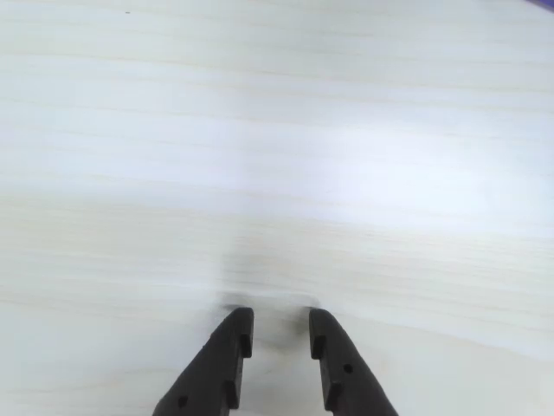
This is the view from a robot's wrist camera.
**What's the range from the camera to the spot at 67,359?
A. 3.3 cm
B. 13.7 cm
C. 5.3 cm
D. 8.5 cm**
B

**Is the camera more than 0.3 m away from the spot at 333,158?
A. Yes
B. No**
B

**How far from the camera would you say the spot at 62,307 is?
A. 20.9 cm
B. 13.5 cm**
B

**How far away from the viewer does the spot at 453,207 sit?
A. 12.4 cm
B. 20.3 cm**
A

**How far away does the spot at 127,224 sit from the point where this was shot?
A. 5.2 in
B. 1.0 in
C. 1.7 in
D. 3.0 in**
A

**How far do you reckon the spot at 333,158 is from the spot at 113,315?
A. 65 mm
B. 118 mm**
B

